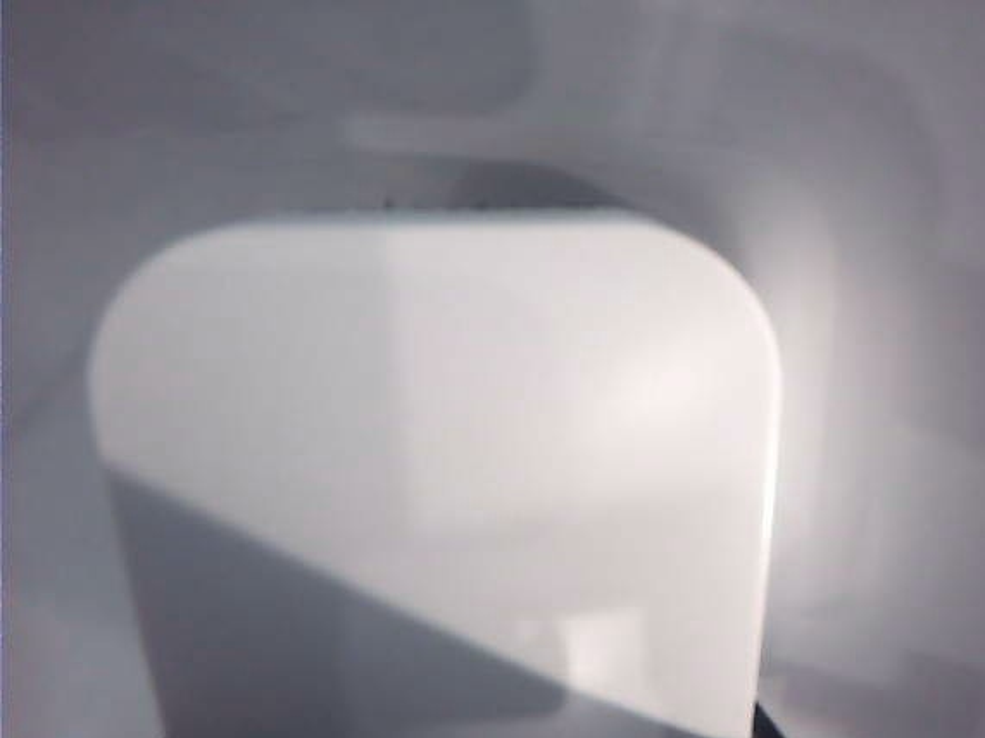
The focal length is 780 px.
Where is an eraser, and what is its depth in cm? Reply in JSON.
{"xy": [432, 518], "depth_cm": 8.1}
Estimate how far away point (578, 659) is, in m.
0.088
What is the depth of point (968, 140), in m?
0.136
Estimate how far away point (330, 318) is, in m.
0.075
